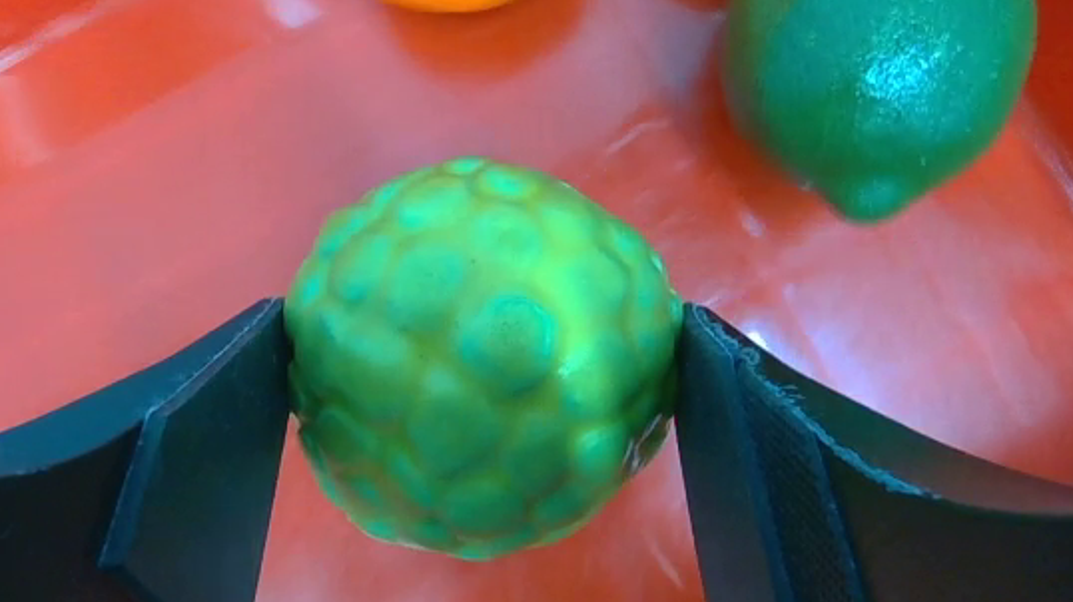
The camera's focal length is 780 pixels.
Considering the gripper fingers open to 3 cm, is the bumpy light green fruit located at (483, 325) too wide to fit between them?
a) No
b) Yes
b
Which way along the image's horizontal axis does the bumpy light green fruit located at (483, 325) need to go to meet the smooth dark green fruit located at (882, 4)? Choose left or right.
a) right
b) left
a
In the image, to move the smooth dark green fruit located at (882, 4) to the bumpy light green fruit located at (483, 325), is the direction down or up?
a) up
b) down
b
